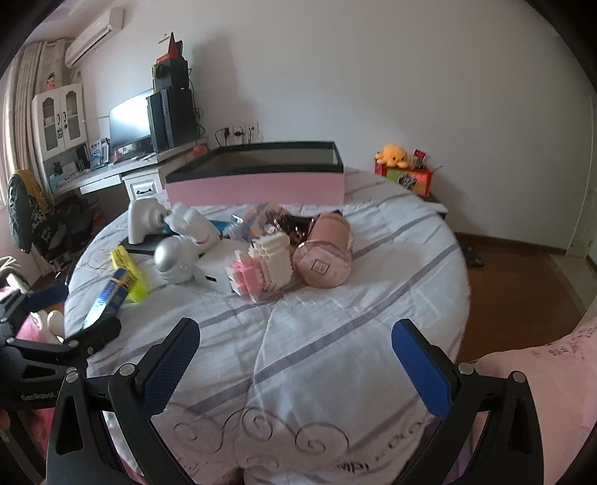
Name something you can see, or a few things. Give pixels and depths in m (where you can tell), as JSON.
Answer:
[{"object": "white desk", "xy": [112, 175], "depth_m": 0.969}, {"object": "yellow plush toy", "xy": [396, 155], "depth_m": 1.078}, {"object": "open pink box", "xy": [258, 183], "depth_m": 0.311}, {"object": "pink cylindrical pouch", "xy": [327, 254], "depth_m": 0.174}, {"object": "chair", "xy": [30, 209]}]

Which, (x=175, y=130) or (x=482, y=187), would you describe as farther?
(x=482, y=187)

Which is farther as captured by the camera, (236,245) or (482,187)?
(482,187)

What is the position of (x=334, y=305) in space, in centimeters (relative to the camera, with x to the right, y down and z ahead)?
(3.0, 3.7, 16.5)

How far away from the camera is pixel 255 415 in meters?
0.101

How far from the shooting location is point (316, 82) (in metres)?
1.065

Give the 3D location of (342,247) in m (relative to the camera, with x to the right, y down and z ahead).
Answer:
(0.038, -0.006, 0.177)

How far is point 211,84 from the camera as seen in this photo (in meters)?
1.108

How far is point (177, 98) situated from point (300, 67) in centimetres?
73.7

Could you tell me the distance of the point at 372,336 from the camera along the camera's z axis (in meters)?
0.139

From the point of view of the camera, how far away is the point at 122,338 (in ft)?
0.455

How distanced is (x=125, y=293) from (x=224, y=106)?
1.458 m

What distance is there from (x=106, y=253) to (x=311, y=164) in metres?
0.313

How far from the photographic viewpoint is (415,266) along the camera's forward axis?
0.642 feet

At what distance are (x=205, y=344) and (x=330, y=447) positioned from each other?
0.102 meters

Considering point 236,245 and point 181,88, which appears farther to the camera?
point 181,88

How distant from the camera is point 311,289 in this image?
0.181m

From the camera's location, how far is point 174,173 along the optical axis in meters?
0.335
